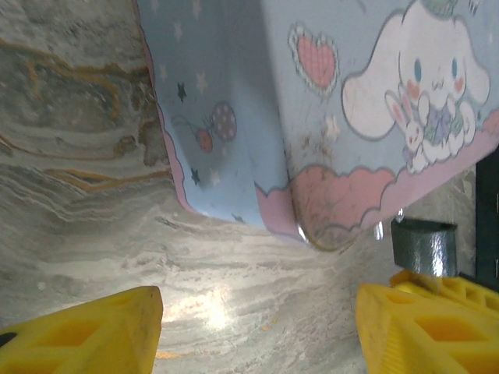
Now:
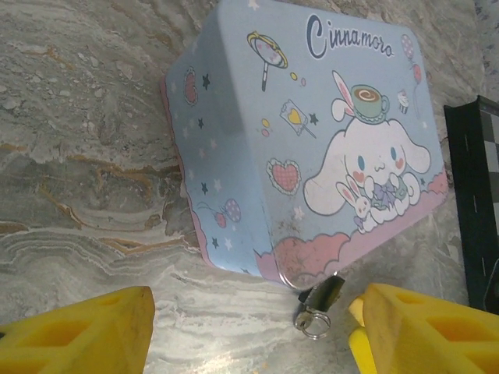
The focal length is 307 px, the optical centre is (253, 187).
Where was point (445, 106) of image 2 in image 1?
hidden
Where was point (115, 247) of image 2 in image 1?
[71, 182]
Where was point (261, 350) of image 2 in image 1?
[271, 303]
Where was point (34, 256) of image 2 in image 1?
out of view
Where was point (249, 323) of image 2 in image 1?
[256, 274]
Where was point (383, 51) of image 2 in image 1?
out of view
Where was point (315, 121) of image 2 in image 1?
out of view
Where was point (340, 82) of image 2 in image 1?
out of view
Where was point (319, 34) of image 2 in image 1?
out of view
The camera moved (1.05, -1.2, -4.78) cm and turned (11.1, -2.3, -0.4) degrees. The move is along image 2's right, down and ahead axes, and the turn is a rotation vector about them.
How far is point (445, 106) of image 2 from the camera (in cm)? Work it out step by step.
Same point in image 1: hidden, so can't triangulate
Depth by eye ≈ 41.9 cm
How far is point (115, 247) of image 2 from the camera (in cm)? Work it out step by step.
Same point in image 1: (71, 182)
Lens distortion: small
With the camera's turn undone = (71, 182) rotated by (-11.1, 2.3, 0.4) degrees = (85, 240)
Parallax in x = 85 - 115 = -30 px
Pixels from centre = 85 - 253 = -168 px
Depth = (focal length × move right - pixels from centre × move ahead) / parallax = (307 × 1.05 - (-168) × (-4.78)) / (-30) = (322.35 - 803.04) / (-30) = -480.69 / (-30) = 16.0 cm
